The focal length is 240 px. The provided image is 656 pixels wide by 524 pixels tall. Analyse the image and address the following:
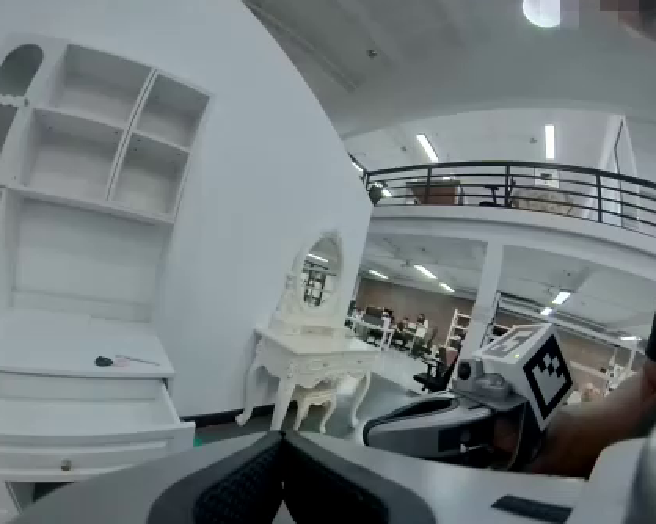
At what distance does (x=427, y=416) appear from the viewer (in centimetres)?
17.1

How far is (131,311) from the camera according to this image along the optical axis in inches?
36.20

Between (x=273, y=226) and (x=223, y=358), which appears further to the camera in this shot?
(x=273, y=226)

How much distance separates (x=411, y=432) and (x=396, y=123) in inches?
194.82

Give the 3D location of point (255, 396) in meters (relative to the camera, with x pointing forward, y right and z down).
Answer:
(1.501, -0.516, 0.983)

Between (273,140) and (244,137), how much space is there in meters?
0.225

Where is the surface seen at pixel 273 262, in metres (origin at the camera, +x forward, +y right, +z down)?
(1.602, -0.365, -0.001)

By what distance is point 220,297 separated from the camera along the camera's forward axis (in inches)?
51.90

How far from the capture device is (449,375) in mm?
3155

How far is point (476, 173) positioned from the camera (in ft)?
13.243

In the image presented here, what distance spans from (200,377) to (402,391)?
3084 millimetres

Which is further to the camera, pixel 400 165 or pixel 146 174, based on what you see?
pixel 400 165

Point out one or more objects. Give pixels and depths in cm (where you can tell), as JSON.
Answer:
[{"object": "drawer", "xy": [68, 411], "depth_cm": 32.2}, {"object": "desk", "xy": [14, 336]}]

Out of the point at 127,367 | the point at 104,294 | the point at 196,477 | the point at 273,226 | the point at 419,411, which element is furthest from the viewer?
the point at 273,226

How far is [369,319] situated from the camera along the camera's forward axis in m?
5.821

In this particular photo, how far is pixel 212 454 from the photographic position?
61 millimetres

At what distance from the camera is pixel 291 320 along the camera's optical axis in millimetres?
1615

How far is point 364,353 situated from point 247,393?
950 mm
